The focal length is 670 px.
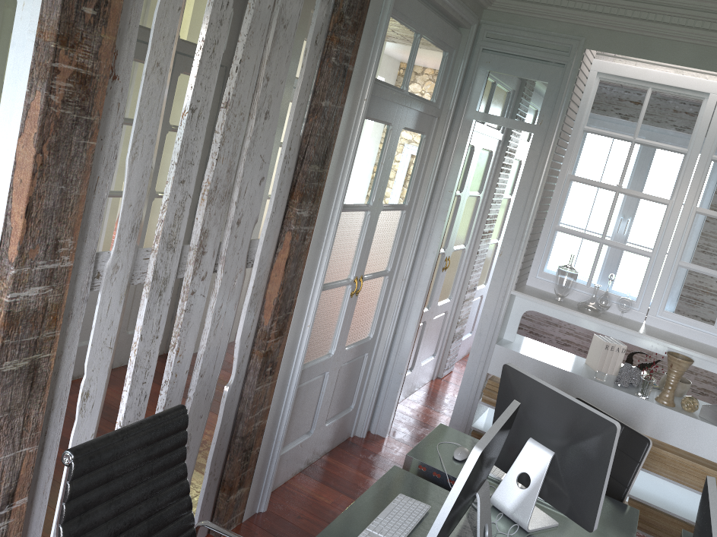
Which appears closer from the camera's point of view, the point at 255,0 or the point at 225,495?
the point at 255,0

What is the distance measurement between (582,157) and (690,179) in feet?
2.03

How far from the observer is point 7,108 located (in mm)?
2018

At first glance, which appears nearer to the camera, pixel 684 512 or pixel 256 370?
pixel 256 370

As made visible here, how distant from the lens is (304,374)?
3.45 m

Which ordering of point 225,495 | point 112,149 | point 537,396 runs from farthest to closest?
1. point 225,495
2. point 537,396
3. point 112,149

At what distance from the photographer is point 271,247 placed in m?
2.77

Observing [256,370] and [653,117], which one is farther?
[653,117]

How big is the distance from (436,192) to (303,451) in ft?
5.65

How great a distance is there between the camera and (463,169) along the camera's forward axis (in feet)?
15.7

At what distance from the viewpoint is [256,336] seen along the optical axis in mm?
2914

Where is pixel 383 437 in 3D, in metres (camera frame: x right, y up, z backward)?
(0.16, -1.11, -4.48)

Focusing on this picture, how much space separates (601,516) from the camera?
2.61 meters

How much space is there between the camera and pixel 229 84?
7.27 feet

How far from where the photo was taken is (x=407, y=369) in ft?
15.2

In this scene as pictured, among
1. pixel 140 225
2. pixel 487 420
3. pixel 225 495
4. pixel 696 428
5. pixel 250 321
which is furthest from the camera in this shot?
pixel 487 420

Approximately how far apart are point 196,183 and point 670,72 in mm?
3079

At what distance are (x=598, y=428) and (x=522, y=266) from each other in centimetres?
188

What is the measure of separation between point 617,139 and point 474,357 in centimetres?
159

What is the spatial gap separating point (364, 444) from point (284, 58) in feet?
8.83

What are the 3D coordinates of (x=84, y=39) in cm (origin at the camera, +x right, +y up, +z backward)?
(-66, 56, -160)

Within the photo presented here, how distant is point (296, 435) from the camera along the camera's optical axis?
364 centimetres

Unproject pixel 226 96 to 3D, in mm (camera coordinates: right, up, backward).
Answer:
(-442, 573, -2221)
